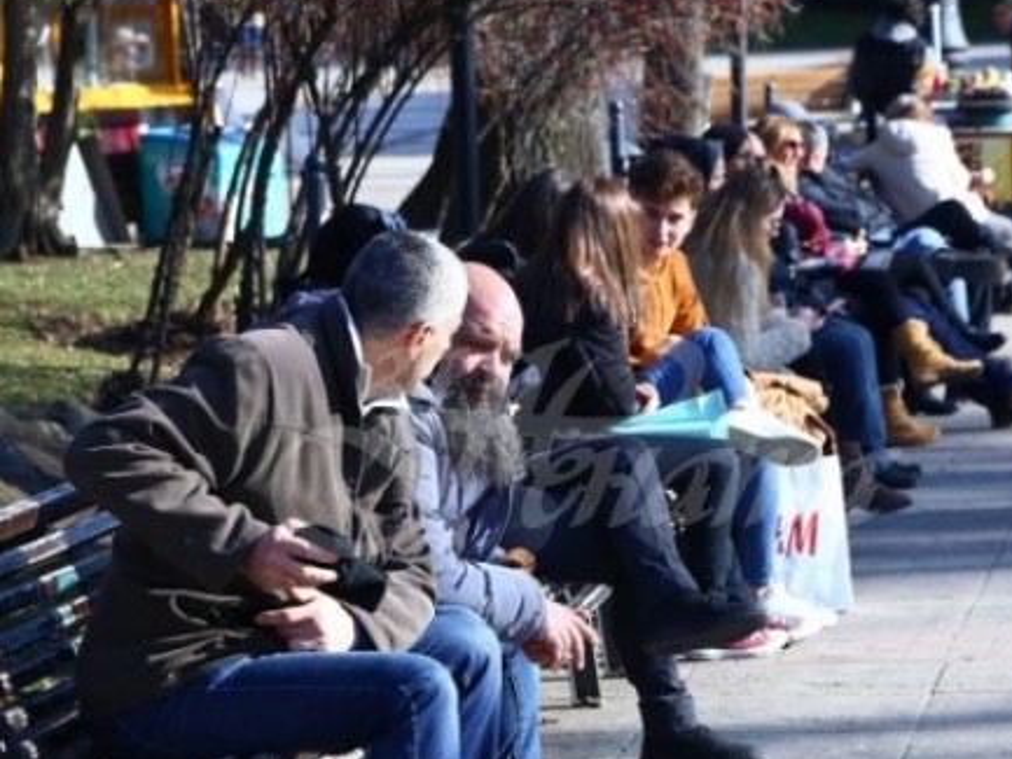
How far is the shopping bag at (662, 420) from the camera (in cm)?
791.4
